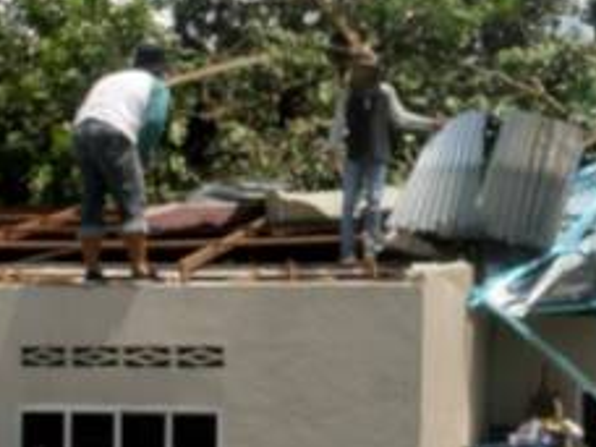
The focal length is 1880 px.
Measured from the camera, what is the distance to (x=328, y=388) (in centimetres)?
1199

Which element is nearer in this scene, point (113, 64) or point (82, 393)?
point (82, 393)

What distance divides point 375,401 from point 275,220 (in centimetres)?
324

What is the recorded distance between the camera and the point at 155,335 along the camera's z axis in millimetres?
12403

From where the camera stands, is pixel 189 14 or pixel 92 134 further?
pixel 189 14

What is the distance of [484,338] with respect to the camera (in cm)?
1400

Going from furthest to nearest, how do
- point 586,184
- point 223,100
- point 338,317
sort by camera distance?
1. point 223,100
2. point 586,184
3. point 338,317

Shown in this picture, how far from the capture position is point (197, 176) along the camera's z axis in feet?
74.9

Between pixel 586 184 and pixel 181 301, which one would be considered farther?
pixel 586 184

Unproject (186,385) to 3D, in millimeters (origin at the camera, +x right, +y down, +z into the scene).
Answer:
(-725, 1058, 12326)

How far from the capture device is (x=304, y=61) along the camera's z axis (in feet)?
75.4

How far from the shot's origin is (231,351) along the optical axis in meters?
12.2

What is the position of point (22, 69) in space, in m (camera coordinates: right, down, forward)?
(-3.42, -1.91, 23.81)

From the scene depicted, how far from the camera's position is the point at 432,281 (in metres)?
12.1

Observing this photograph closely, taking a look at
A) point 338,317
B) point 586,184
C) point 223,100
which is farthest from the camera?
point 223,100

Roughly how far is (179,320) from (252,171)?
30.9 ft

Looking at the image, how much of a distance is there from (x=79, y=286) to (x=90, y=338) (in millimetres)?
362

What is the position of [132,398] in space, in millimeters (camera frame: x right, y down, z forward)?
(-1091, 1153, 12436)

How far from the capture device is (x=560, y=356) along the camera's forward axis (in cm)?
1357

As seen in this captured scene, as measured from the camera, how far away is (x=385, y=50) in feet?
76.9

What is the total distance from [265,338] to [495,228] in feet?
7.56

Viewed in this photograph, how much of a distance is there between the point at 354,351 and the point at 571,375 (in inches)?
83.0

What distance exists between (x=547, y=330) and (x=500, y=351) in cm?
50
